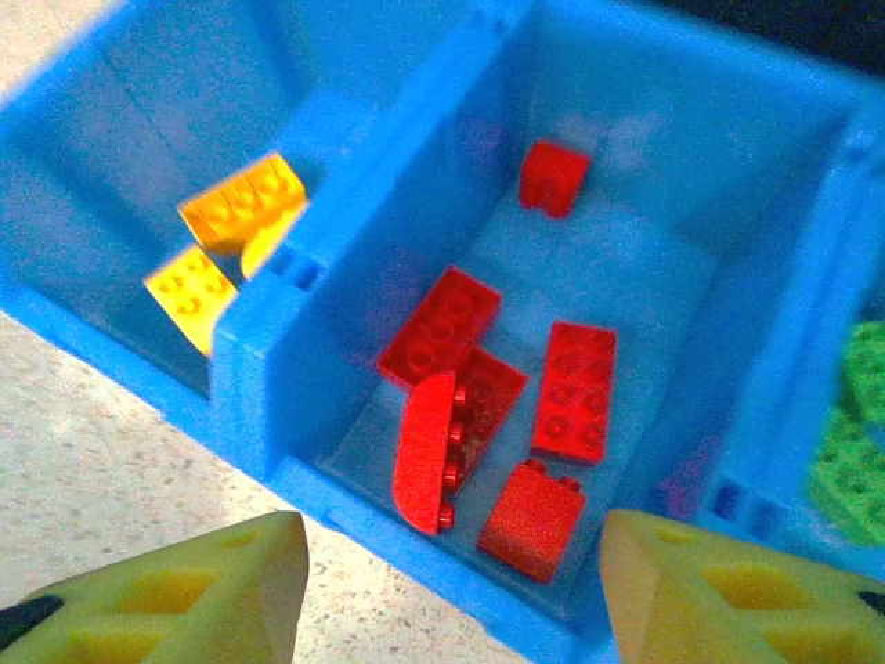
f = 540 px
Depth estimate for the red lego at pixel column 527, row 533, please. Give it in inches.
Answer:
8.6 inches
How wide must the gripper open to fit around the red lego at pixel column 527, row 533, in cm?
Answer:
3.2 centimeters
